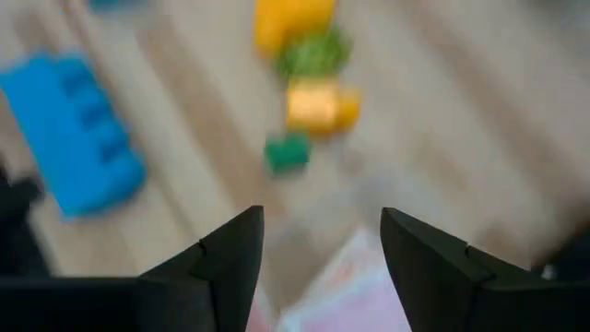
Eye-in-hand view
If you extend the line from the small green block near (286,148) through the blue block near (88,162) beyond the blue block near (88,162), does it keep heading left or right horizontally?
Left.
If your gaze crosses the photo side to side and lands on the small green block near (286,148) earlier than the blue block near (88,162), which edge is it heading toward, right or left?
Left.
